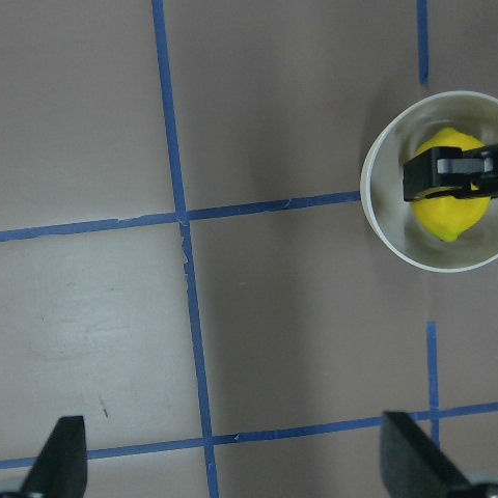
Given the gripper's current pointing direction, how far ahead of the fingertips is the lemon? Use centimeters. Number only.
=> 26.6
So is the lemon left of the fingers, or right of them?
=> right
